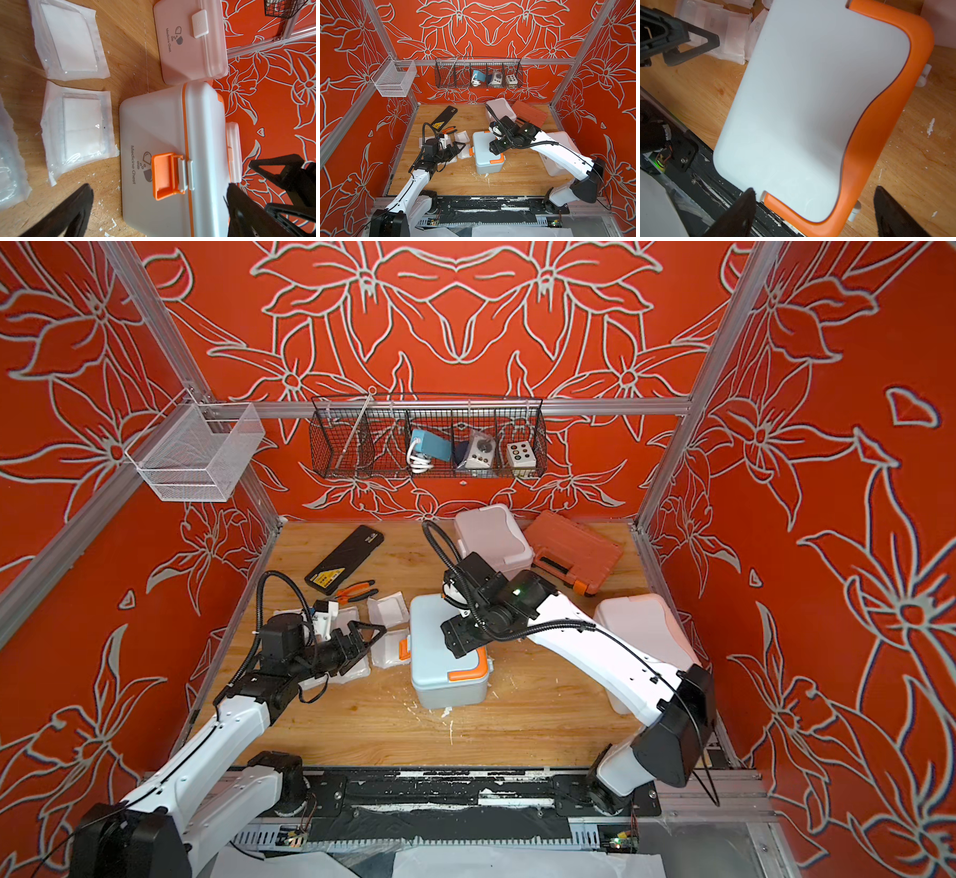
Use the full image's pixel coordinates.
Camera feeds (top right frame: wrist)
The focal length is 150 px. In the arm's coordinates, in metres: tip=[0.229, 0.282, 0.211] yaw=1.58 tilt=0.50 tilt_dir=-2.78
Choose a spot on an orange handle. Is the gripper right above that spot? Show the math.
Orange handle: at (896, 107)
Where the gripper would land: (825, 171)
Error right in the image ≈ 0.059 m
Error up in the image ≈ 0.052 m
Image right, in the arm's axes = (cos(yaw), sin(yaw)) = (cos(1.58), sin(1.58)) = (-0.009, 1.000)
Image up, in the arm's axes = (-sin(yaw), cos(yaw)) = (-1.000, -0.009)
Move = error right × image right + error up × image up = 0.059 × (-0.009, 1.000) + 0.052 × (-1.000, -0.009) = (-0.053, 0.059) m
Target = tip + move = (0.229, 0.282) + (-0.053, 0.059) = (0.176, 0.341) m
Length of the move = √((-0.053)² + 0.059²) = 0.079 m
Lined up (within 0.02 m)? 0.079 ≥ 0.02, so no
